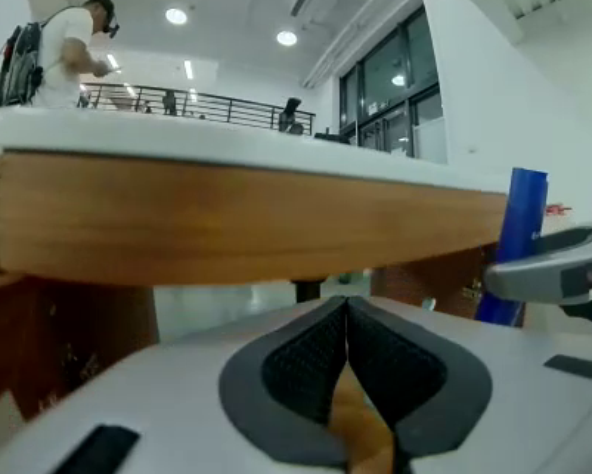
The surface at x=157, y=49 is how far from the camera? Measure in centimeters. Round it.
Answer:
447 cm
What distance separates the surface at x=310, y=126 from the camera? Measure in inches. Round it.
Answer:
243 in
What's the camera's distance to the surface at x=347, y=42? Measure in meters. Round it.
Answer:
3.88 m
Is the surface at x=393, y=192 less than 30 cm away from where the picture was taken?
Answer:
Yes
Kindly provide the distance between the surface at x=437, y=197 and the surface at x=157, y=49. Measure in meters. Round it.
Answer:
7.71 m
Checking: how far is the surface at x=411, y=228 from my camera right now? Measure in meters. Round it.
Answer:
0.18 m
